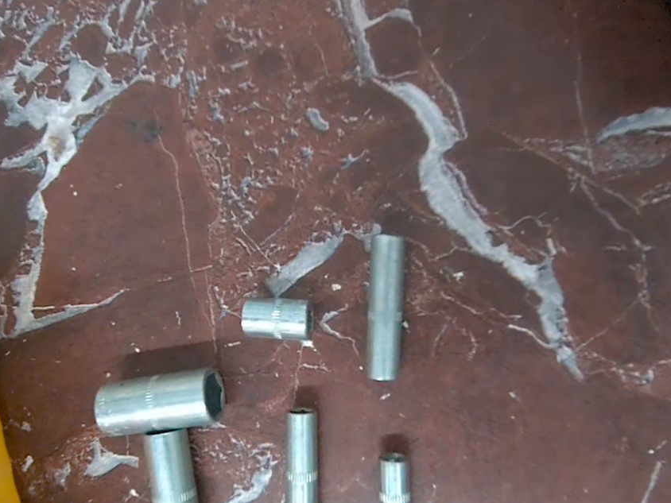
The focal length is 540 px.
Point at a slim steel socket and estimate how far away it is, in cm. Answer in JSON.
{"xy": [175, 400], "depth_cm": 19.7}
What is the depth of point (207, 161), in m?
0.210
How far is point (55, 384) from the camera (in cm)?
23.1
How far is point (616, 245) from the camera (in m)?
0.176
